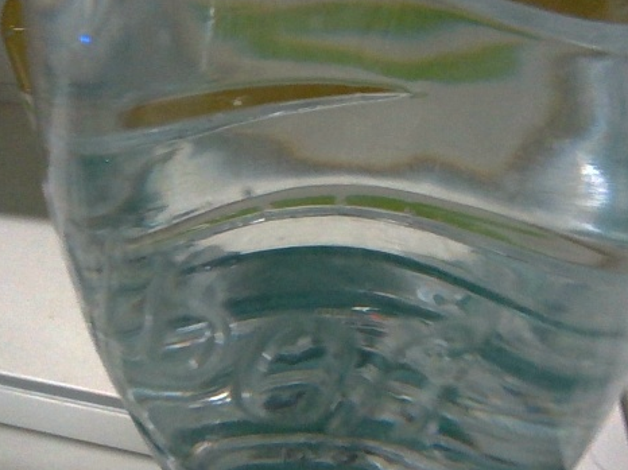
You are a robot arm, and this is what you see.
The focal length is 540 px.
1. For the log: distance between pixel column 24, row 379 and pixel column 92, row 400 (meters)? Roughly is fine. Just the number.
0.04
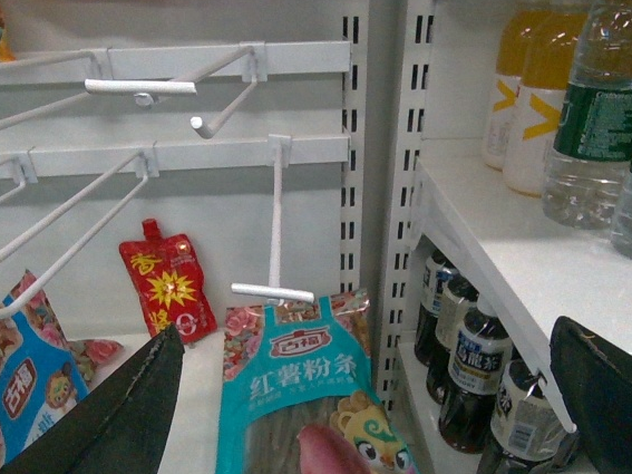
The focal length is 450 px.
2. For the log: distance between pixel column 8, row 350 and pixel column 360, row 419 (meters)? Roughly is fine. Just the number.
0.31
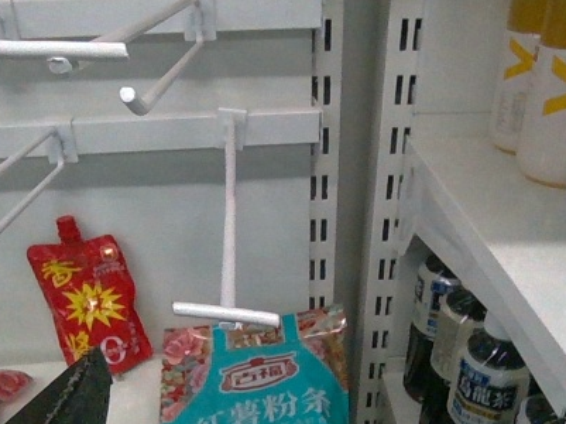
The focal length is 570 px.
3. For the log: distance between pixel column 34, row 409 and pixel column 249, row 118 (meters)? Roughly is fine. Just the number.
0.43
